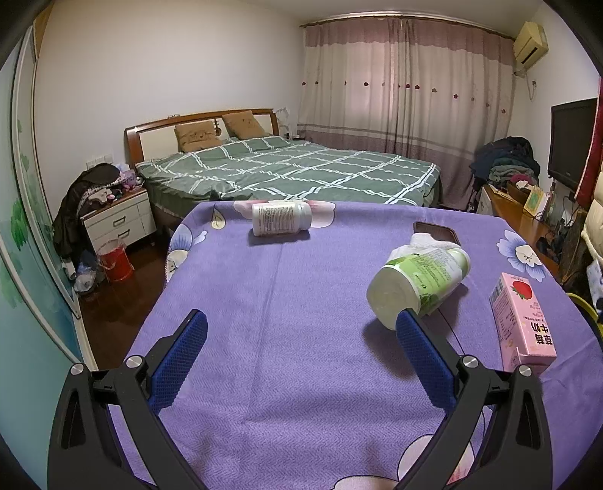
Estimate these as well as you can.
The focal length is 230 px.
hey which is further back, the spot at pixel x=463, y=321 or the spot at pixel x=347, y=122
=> The spot at pixel x=347, y=122
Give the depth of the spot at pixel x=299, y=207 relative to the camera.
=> 33 cm
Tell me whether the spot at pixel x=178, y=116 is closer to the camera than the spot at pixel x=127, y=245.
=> Nope
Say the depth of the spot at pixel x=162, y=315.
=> 20 cm
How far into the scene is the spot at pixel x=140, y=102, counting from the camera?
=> 145 cm
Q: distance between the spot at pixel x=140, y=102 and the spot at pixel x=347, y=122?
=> 256 cm
